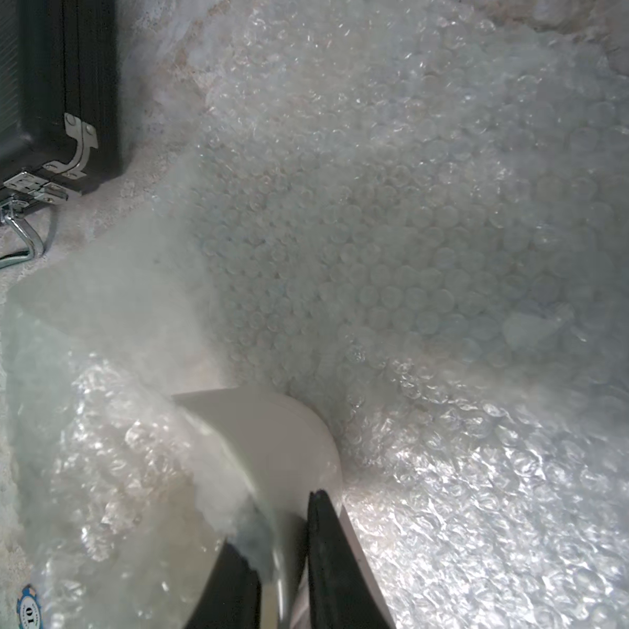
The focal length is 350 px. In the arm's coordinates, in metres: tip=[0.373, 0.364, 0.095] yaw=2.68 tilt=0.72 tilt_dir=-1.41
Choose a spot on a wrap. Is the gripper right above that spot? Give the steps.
Wrap: at (475, 245)
Spot straight below the gripper: (362, 438)
Error right in the picture ~ 0.052 m
Error up in the picture ~ 0.084 m
Picture right, in the arm's axes = (cos(yaw), sin(yaw)) = (cos(2.68), sin(2.68)) = (-0.895, 0.445)
Picture up, in the arm's axes = (-sin(yaw), cos(yaw)) = (-0.445, -0.895)
Move = error right * picture right + error up * picture up = 0.052 * (-0.895, 0.445) + 0.084 * (-0.445, -0.895) = (-0.084, -0.052) m
New position = tip + move = (0.373, 0.364) + (-0.084, -0.052) = (0.289, 0.312) m
Distance to move = sqrt((-0.084)**2 + (-0.052)**2) = 0.099 m
Lined up (within 0.02 m)? 0.099 >= 0.02, so no
